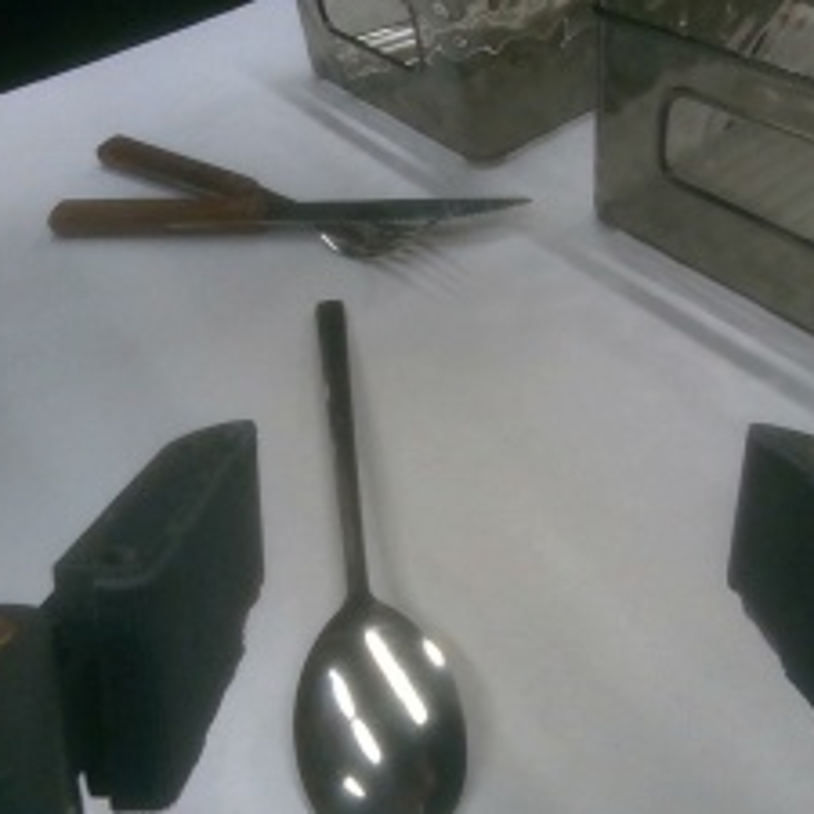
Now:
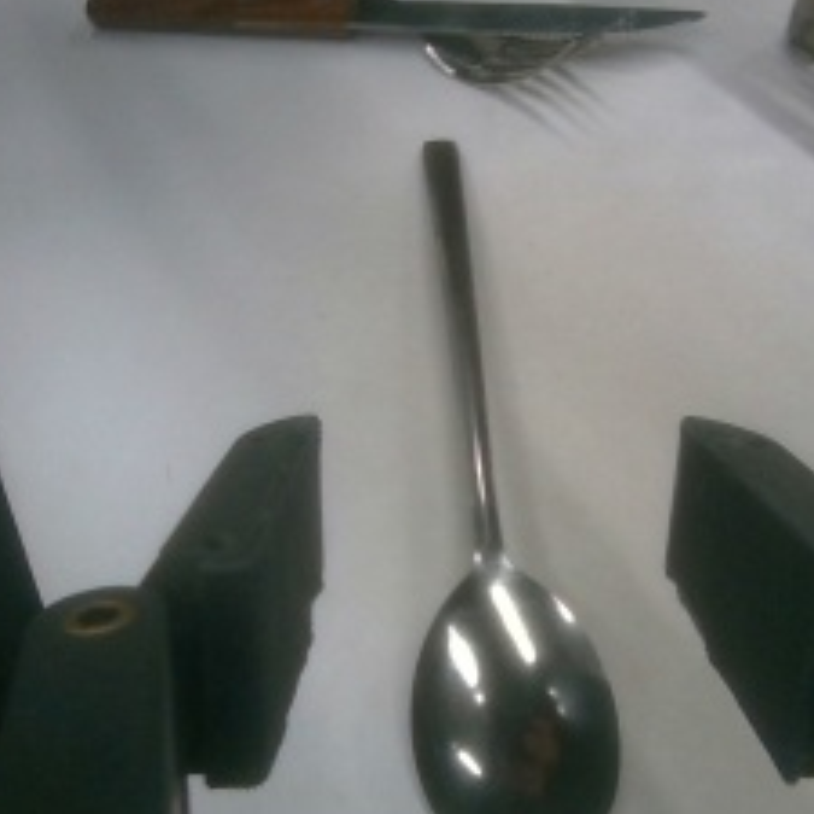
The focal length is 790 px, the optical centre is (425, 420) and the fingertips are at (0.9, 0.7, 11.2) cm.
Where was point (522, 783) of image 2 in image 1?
[406, 804]
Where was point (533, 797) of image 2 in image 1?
out of view
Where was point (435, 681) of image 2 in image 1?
[315, 715]
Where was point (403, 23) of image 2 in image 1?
[301, 218]
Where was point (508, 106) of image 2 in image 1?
[383, 273]
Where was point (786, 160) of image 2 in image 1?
[598, 298]
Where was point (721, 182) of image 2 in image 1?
[549, 315]
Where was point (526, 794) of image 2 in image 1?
out of view
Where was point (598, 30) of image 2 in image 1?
[450, 214]
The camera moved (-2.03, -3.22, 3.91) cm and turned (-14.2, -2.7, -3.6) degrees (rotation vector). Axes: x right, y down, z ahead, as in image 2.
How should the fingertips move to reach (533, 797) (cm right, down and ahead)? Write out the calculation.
In image 1: out of view, so can't triangulate
Estimated depth ≈ 13.6 cm
Right of the camera = (x − centre x) × depth ÷ focal length = (533 − 425) × 13.6 ÷ 790 = 1.9 cm
Down from the camera = (y − centre y) × depth ÷ focal length = (797 − 420) × 13.6 ÷ 790 = 6.5 cm
Offset = (right, down, depth) − fingertips = (1.9, 6.5, 13.6) − (0.9, 0.7, 11.2) = (1.0, 5.8, 2.4) cm
Between the fingers? no
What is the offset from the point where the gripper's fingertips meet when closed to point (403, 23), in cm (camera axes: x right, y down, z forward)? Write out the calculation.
In image 1: (301, 218)
Lens distortion: small
Corrected for the turn = (301, 218) rotated by (14.2, 2.7, 3.6) degrees = (349, -15)
Parallax in x = 349 − 403 = -54 px
Pixels from centre = 349 − 425 = -76 px
Depth = (focal length × move right − pixels from centre × move ahead) ÷ parallax = (790 × (-2.03) − (-76) × 3.91) ÷ (-54) = (-1603.7 − (-297.16)) ÷ (-54) = -1306.54 ÷ (-54) = 24.2 cm
Right of the camera = (x − centre x) × depth ÷ focal length = (403 − 425) × 24.2 ÷ 790 = -0.7 cm
Down from the camera = (y − centre y) × depth ÷ focal length = (23 − 420) × 24.2 ÷ 790 = -12.2 cm
Offset = (right, down, depth) − fingertips = (-0.7, -12.2, 24.2) − (0.9, 0.7, 11.2) = (-1.6, -12.9, 13.0) cm
Between the fingers? no
